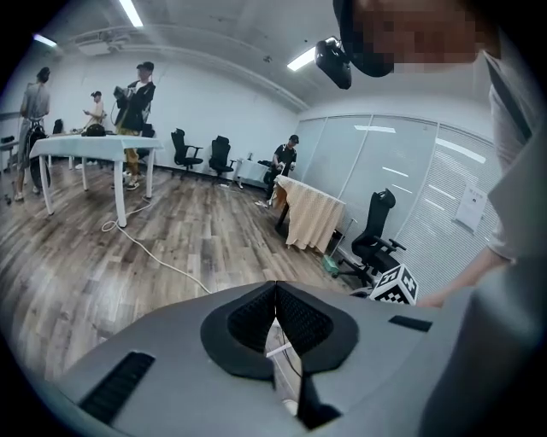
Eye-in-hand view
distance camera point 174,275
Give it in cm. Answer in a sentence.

Measured from the camera, point 174,275 is 70 centimetres away.

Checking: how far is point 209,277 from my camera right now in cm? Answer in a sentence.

Along the camera's viewing axis, point 209,277 is 82 centimetres out.

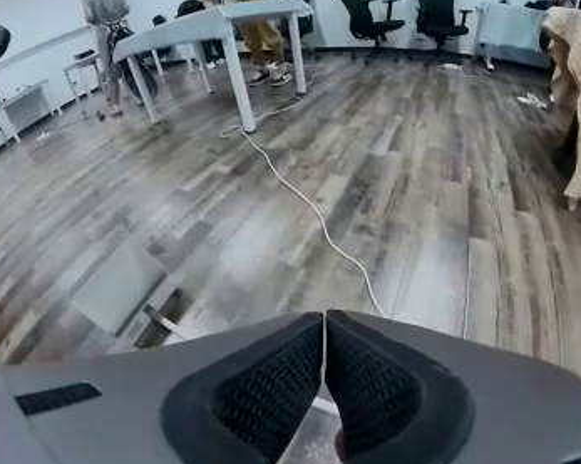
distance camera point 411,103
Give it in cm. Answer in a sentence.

Measured from the camera, point 411,103 is 154 centimetres away.

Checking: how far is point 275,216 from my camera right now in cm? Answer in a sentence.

Along the camera's viewing axis, point 275,216 is 98 centimetres out.

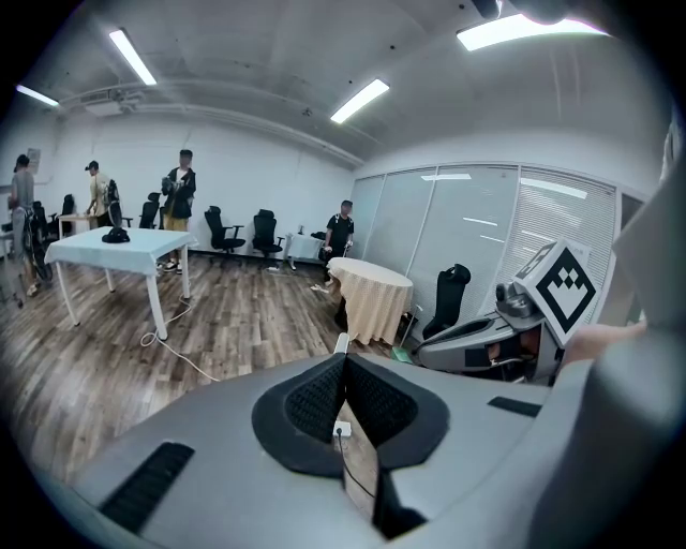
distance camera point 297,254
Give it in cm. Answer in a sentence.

Measured from the camera, point 297,254 is 348 centimetres away.

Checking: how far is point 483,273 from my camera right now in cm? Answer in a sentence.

Along the camera's viewing axis, point 483,273 is 145 centimetres out.

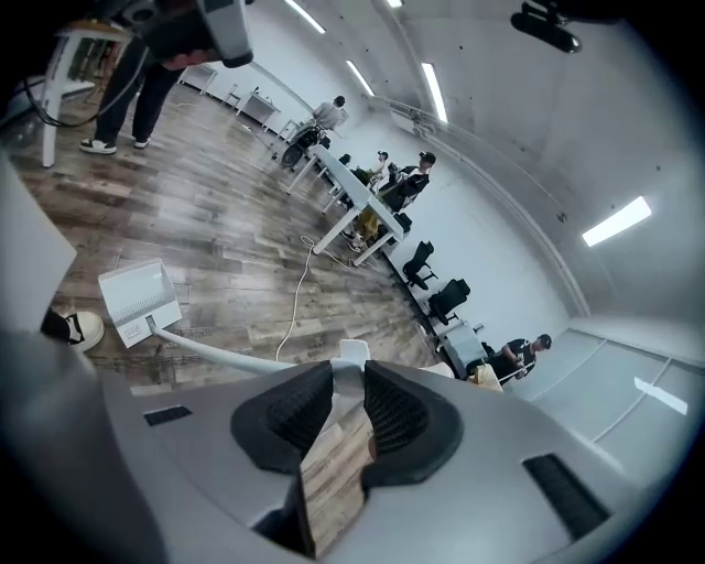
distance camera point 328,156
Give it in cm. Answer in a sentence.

Measured from the camera, point 328,156 is 159 centimetres away.

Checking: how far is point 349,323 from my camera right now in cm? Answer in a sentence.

Along the camera's viewing axis, point 349,323 is 135 centimetres out.

